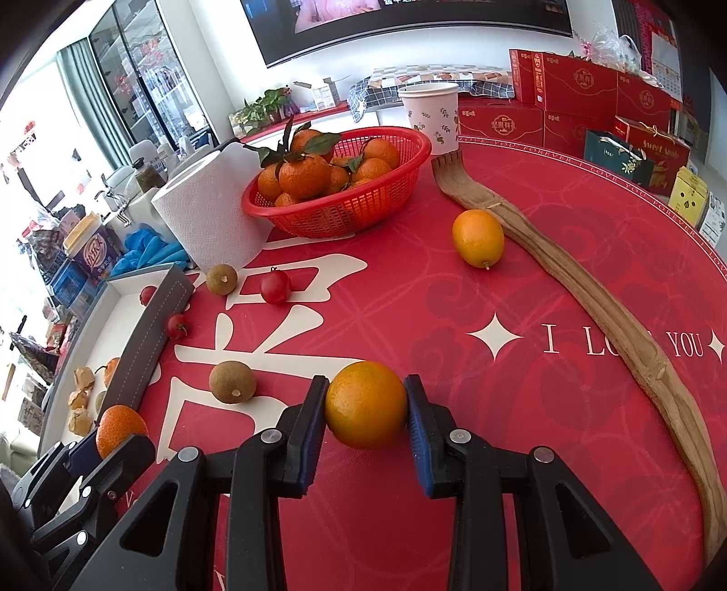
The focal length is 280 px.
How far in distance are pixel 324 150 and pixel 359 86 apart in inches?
56.01

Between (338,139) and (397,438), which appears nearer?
(397,438)

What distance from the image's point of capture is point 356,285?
0.185 metres

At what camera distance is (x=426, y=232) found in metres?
0.201

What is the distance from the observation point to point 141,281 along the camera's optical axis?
251mm

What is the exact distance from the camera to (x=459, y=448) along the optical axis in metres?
0.072

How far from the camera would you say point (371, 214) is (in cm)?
19.6

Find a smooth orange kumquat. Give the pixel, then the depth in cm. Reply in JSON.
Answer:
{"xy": [366, 403], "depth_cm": 9.4}

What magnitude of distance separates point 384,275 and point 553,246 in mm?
118

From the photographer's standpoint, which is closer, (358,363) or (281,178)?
(358,363)

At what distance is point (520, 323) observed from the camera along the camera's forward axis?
0.450 feet

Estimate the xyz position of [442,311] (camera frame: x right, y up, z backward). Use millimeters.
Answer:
(43, 0, -155)

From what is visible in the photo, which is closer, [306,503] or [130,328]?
[306,503]

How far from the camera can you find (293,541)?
9.6cm

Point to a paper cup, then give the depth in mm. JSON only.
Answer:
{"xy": [430, 116], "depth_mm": 246}

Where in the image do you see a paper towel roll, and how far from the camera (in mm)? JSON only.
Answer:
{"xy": [209, 218], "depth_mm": 194}

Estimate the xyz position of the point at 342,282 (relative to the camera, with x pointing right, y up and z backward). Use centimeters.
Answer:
(-1.6, 2.0, -19.0)

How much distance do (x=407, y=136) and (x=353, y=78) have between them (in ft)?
5.282

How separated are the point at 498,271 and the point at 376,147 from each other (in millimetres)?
160

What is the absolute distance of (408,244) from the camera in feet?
0.647

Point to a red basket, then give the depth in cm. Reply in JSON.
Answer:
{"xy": [346, 209], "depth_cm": 18.3}

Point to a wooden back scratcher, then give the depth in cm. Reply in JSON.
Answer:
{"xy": [591, 296], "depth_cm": 12.4}
